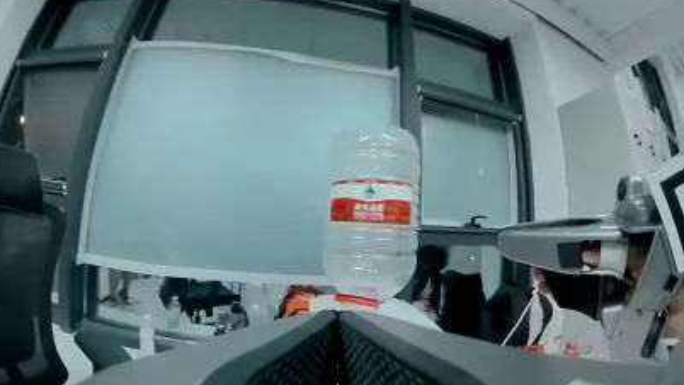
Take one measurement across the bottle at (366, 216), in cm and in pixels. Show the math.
Real size ~ 19.7 cm
Edges: (330, 215), (415, 218)
Apparent size = sqrt((415 - 330)**2 + (218 - 215)**2) = 85 px
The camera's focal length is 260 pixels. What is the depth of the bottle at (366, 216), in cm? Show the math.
Depth = focal length * real size / apparent size = 260 * 19.7 / 85 = 60.3 cm
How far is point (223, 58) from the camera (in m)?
1.239
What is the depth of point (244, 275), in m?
1.121
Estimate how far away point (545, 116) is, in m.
1.329
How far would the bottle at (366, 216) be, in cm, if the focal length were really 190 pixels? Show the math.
Depth = focal length * real size / apparent size = 190 * 19.7 / 85 = 44.0 cm
